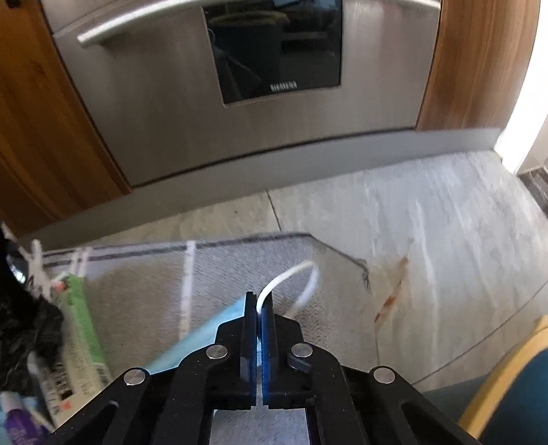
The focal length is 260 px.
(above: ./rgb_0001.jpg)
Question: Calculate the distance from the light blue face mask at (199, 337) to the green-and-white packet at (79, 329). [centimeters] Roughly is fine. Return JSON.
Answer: {"answer_cm": 10}

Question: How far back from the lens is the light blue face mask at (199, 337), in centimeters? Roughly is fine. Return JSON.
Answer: {"answer_cm": 14}

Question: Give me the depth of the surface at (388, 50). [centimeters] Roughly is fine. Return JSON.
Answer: {"answer_cm": 33}

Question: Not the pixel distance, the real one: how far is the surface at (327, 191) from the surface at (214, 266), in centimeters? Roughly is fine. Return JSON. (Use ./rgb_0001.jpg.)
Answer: {"answer_cm": 39}

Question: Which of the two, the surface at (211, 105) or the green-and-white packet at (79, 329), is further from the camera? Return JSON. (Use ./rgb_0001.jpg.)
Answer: {"answer": "surface at (211, 105)"}

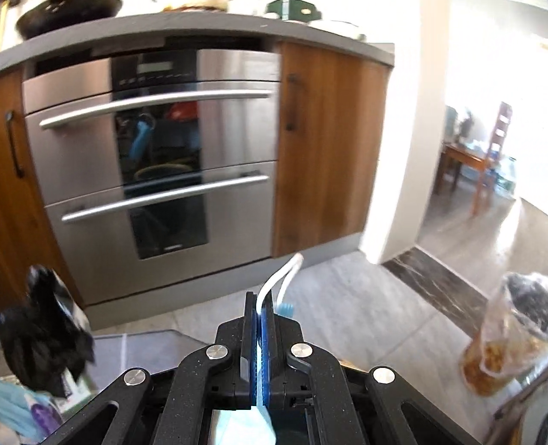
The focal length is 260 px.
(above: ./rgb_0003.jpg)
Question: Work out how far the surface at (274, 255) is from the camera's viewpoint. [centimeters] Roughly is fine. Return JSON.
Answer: {"answer_cm": 83}

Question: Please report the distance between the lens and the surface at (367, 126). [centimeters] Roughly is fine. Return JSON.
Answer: {"answer_cm": 79}

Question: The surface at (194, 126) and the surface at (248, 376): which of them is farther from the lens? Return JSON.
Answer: {"answer": "surface at (194, 126)"}

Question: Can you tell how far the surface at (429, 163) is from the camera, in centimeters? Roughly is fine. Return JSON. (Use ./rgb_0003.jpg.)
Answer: {"answer_cm": 88}

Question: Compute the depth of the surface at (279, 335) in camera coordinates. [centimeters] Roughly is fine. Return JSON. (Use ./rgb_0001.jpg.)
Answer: {"answer_cm": 9}

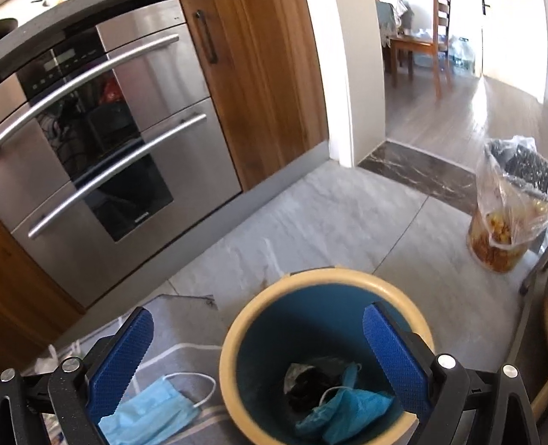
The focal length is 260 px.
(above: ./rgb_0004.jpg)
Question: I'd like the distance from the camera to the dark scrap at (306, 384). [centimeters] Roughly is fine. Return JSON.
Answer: {"answer_cm": 40}

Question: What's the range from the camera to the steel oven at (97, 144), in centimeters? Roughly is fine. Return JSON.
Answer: {"answer_cm": 45}

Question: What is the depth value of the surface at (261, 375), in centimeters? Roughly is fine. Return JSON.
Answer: {"answer_cm": 36}

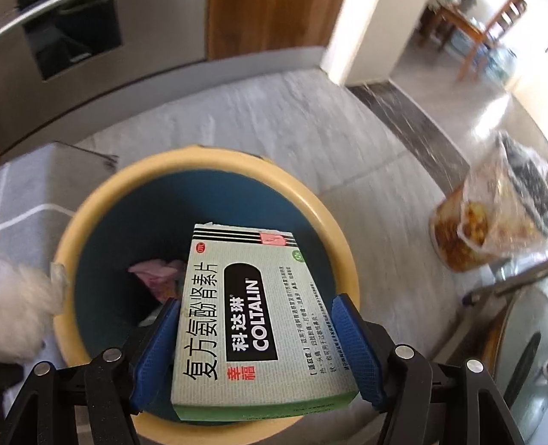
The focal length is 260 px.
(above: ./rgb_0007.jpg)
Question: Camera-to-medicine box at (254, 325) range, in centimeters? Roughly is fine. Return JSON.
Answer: {"answer_cm": 10}

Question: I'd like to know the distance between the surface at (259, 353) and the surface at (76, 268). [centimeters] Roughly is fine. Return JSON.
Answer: {"answer_cm": 18}

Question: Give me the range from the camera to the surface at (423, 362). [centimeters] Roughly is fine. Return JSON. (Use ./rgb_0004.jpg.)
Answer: {"answer_cm": 6}

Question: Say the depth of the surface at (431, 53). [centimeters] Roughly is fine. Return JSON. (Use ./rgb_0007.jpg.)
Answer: {"answer_cm": 130}

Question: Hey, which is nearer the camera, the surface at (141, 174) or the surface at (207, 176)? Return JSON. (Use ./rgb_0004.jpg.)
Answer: {"answer": "surface at (141, 174)"}

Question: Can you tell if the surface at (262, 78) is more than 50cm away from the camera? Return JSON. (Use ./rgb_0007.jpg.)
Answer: {"answer": true}

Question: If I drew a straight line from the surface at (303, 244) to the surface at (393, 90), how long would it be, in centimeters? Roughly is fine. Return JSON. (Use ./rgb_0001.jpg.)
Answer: {"answer_cm": 38}

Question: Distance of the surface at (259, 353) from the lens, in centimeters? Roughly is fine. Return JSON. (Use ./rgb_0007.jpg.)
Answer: {"answer_cm": 9}

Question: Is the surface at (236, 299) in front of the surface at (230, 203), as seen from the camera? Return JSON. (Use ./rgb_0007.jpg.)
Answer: {"answer": true}

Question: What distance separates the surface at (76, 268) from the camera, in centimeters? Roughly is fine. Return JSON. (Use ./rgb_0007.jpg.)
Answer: {"answer_cm": 17}

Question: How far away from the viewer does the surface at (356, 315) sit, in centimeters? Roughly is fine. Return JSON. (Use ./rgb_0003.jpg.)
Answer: {"answer_cm": 76}

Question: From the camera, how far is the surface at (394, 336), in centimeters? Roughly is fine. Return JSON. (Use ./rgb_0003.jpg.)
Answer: {"answer_cm": 68}

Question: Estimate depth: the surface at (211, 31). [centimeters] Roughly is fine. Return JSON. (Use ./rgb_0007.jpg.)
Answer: {"answer_cm": 50}

